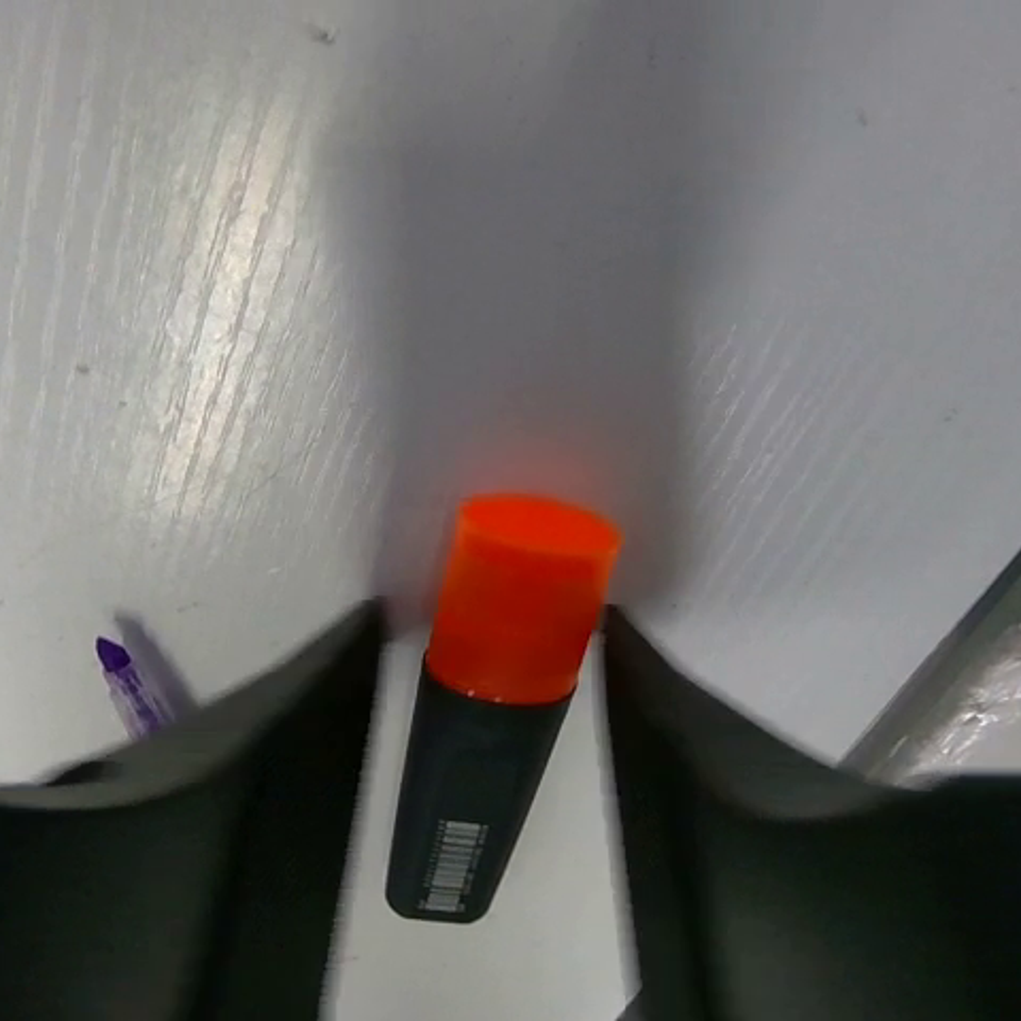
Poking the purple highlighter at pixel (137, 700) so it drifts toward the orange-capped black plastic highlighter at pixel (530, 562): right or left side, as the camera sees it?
left
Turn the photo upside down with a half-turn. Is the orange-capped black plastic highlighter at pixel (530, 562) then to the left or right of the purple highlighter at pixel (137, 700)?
left
